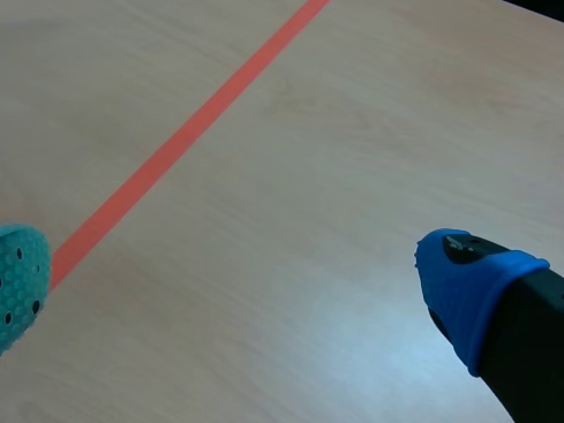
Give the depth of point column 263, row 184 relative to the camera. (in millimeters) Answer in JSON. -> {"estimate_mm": 376}
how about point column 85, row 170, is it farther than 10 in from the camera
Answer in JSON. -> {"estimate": true}
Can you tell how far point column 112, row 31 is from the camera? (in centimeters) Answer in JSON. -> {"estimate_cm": 47.0}
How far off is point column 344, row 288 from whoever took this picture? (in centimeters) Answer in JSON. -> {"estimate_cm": 33.0}
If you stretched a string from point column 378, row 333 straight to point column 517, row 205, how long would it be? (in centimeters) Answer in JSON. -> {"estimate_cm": 17.9}
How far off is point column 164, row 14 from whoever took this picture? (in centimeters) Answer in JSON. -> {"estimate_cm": 49.3}
